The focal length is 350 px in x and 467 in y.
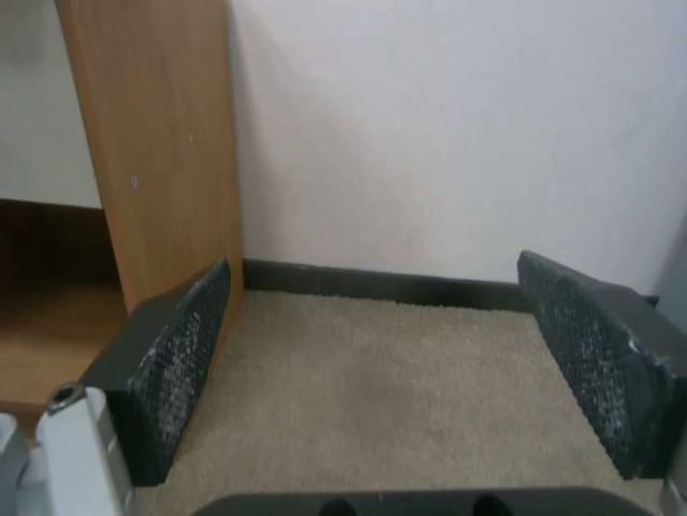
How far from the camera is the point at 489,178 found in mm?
660

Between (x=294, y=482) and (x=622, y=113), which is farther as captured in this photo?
(x=622, y=113)

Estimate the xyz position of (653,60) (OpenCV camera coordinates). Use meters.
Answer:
(0.520, -0.248, 0.581)

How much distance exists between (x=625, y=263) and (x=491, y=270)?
0.906 feet

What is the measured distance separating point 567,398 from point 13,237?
3.340 feet

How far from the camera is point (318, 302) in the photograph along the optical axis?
736 millimetres

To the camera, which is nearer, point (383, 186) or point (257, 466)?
point (257, 466)

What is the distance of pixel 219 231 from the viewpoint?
0.584 metres

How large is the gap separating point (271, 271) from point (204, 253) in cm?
21.5

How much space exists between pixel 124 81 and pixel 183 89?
113mm

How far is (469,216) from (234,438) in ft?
1.700

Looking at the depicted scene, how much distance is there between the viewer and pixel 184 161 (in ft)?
1.485

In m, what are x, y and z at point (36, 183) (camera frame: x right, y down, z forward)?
(-0.288, -0.051, 0.319)

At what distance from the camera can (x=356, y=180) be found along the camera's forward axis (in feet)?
2.192

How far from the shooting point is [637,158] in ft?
2.092

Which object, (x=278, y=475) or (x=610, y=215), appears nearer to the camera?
(x=278, y=475)

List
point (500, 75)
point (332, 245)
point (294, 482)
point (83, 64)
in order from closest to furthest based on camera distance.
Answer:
point (83, 64) → point (294, 482) → point (500, 75) → point (332, 245)

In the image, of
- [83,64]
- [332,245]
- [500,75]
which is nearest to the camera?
[83,64]

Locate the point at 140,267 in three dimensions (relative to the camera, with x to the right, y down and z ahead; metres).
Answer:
(-0.222, 0.009, 0.374)

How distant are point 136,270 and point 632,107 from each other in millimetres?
799

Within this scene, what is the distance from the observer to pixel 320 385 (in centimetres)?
58.3

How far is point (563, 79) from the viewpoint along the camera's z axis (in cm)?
59.4

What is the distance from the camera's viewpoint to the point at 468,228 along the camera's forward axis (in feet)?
2.296
